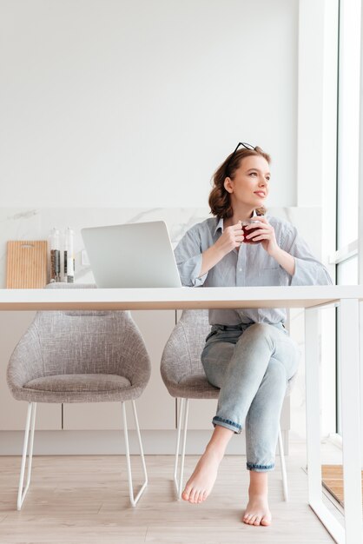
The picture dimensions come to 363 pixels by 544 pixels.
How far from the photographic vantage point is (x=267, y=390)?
1927 mm

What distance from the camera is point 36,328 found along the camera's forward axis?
270cm

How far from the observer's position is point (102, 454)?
3.20 meters

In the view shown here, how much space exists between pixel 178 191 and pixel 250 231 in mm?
2182

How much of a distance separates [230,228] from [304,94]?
2384 millimetres

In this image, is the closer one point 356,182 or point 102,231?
point 102,231

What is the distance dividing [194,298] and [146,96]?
2.88 meters

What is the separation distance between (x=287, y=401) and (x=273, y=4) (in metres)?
2.56

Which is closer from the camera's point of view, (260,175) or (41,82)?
(260,175)

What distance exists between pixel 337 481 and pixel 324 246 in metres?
1.76

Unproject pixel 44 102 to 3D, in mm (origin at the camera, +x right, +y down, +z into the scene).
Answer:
(-850, -1056, 4145)

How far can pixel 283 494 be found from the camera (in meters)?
2.35

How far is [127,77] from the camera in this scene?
4180 millimetres

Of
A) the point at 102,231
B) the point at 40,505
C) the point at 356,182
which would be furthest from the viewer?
the point at 356,182

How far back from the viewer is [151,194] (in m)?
4.12

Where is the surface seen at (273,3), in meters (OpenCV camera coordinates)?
(0.58, -1.68, 4.19)

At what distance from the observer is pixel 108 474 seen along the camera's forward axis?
2725 millimetres

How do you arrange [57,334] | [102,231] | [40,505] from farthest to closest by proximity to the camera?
[57,334] → [40,505] → [102,231]

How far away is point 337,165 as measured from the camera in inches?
160

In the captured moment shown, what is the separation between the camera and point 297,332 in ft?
12.8

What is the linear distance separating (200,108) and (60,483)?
8.21ft

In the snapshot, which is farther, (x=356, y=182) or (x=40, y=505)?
(x=356, y=182)

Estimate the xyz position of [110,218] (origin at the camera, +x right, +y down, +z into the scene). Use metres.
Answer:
(-0.43, -0.32, 4.02)
